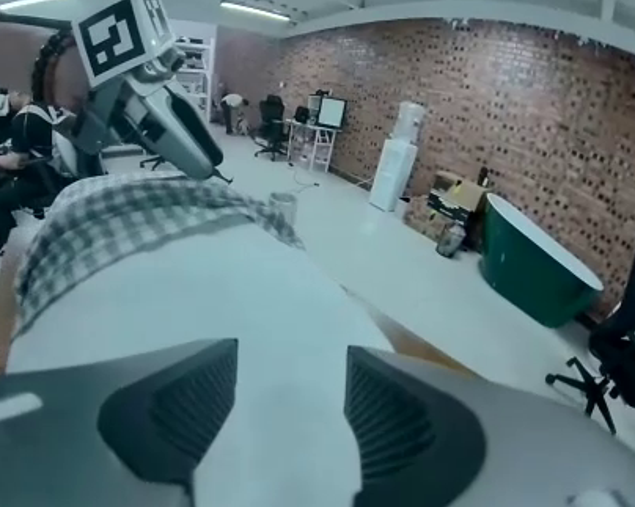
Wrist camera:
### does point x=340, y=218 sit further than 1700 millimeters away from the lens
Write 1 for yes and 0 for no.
1

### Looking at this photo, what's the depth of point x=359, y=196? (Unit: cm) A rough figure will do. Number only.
308

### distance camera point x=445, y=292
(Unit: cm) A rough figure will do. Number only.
177

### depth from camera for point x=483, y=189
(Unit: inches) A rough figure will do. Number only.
80

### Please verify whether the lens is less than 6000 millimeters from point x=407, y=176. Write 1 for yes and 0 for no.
1

